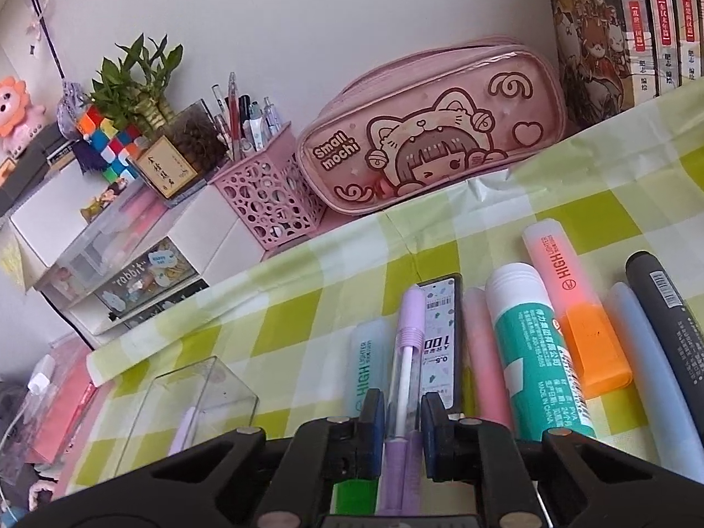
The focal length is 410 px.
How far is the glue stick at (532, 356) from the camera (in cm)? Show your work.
Actual size ≈ 2.7 cm
Opposite edges: (501, 366), (565, 346)
Size in the image = √((565 − 501)² + (366 − 346)²) = 67 px
Depth = focal length × actual size ÷ size in the image = 410 × 2.7 ÷ 67 = 16.5 cm
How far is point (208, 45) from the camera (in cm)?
32.7
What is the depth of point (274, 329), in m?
0.309
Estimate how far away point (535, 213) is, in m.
0.263
